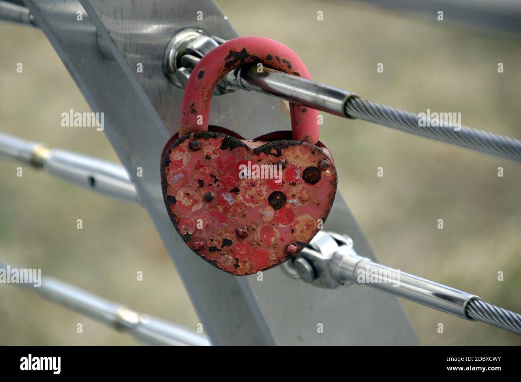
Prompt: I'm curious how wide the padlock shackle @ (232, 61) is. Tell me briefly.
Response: Around 39 millimeters, I'd say.

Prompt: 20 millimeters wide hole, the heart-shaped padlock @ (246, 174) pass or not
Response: No.

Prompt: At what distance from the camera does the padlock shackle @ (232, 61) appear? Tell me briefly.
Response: Approximately 308 millimeters.

